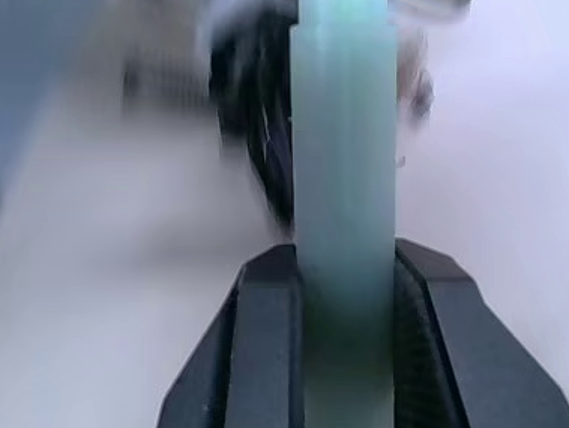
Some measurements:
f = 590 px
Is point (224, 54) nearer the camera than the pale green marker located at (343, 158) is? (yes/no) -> no
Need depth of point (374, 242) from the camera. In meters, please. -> approximately 0.086 m
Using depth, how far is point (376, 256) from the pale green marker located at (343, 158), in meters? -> approximately 0.015 m
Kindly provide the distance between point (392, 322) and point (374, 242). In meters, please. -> approximately 0.013 m
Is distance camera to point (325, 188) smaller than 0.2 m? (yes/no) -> yes
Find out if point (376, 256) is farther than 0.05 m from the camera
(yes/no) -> yes
